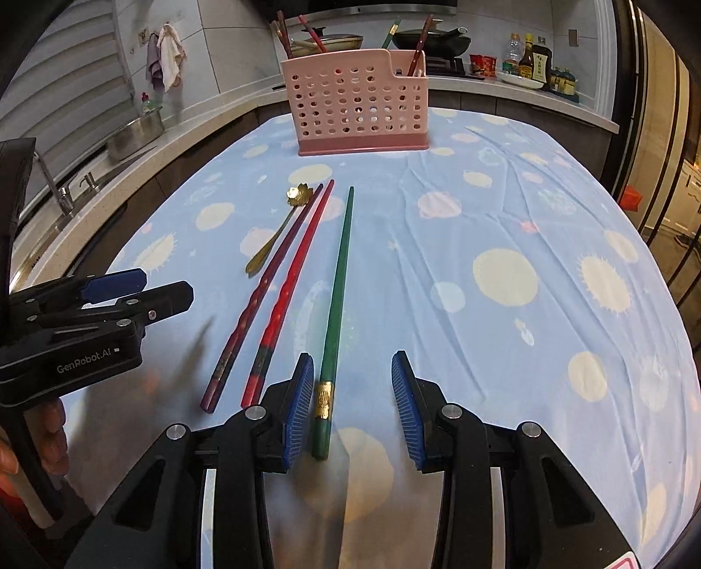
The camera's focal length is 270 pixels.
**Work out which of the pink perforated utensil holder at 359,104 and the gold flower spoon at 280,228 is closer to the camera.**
the gold flower spoon

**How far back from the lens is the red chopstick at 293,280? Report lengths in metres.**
approx. 0.187 m

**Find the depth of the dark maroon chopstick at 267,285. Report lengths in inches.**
approx. 7.4 in

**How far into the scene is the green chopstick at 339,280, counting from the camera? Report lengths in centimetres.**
approx. 18.3 cm

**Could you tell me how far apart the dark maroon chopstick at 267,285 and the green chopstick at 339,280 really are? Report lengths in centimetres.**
approx. 5.2 cm

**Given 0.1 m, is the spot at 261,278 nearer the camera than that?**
no

